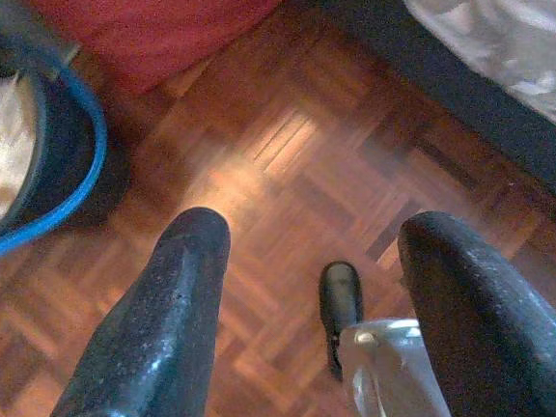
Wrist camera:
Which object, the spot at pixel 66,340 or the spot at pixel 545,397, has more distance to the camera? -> the spot at pixel 66,340
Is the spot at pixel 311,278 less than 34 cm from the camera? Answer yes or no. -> no
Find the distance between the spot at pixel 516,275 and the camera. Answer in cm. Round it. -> 7 cm
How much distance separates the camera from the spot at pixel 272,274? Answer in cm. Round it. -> 68 cm
